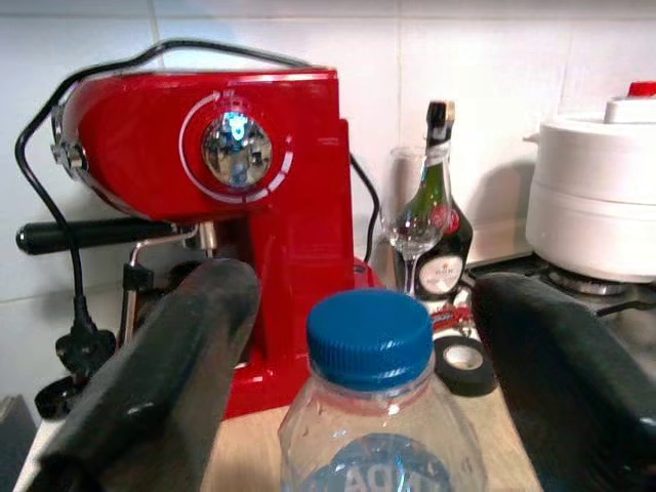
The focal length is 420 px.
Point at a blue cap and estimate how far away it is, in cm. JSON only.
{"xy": [370, 335], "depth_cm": 9.4}
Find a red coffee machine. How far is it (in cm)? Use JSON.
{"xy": [233, 158], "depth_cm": 27.6}
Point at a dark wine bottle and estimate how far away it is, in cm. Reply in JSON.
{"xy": [441, 265], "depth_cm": 49.1}
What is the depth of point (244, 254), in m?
0.348
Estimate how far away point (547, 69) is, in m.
0.591
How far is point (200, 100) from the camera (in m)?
0.267
